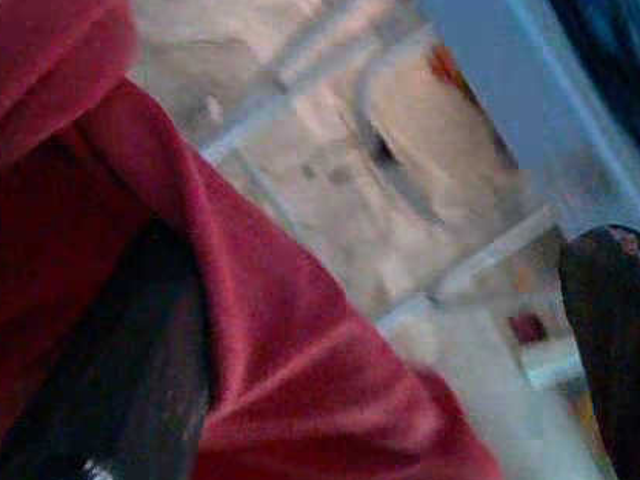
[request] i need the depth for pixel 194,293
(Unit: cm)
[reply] I'd estimate 7.6 cm.
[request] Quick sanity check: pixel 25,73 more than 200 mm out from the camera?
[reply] no
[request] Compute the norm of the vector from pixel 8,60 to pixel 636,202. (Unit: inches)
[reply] roughly 12.8 in
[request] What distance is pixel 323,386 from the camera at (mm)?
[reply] It's about 105 mm away.
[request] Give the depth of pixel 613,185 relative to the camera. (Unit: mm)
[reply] I'd say 326 mm.
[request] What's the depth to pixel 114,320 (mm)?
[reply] About 67 mm from the camera.
